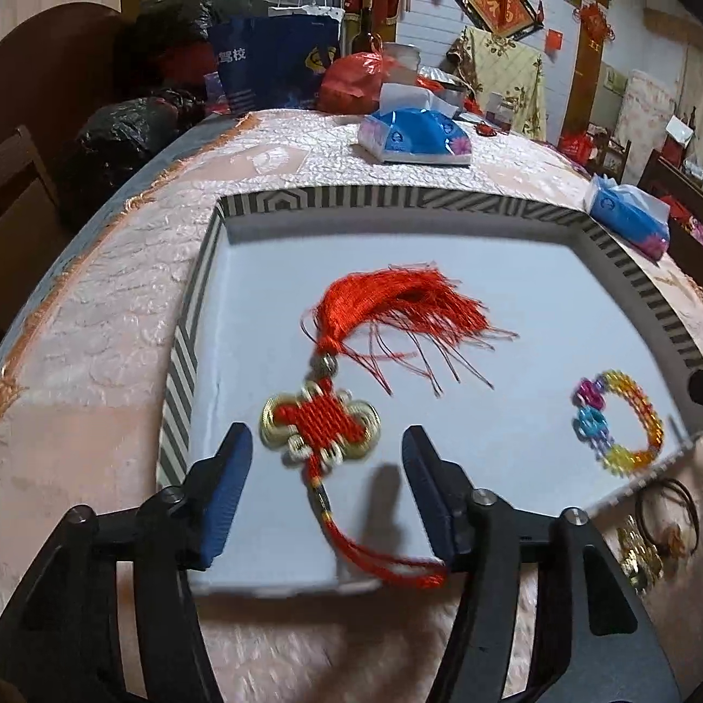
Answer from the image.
Q: need width of the flower charm at (x=319, y=420)
A: 4.7cm
